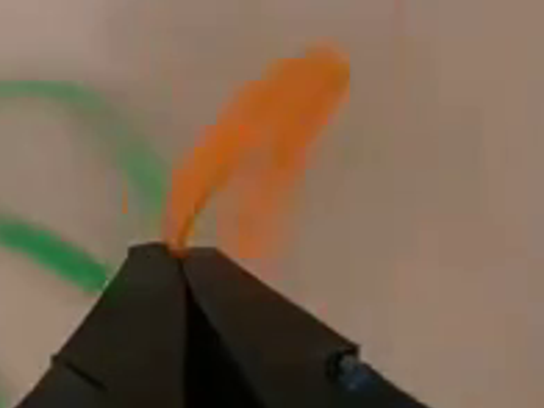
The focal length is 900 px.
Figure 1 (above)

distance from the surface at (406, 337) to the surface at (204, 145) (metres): 0.06
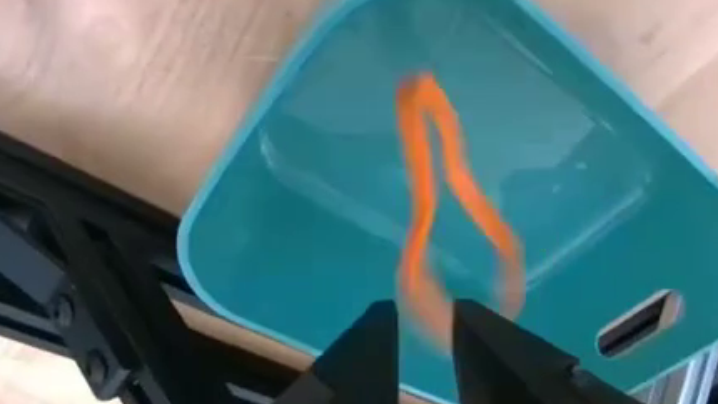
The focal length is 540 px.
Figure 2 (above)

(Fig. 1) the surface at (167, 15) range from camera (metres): 0.18
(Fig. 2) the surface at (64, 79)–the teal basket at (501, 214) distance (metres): 0.15
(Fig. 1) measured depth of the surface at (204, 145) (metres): 0.19
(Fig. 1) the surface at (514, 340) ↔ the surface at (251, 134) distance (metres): 0.07
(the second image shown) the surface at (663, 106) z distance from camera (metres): 0.18
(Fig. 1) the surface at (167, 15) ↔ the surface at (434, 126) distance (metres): 0.06
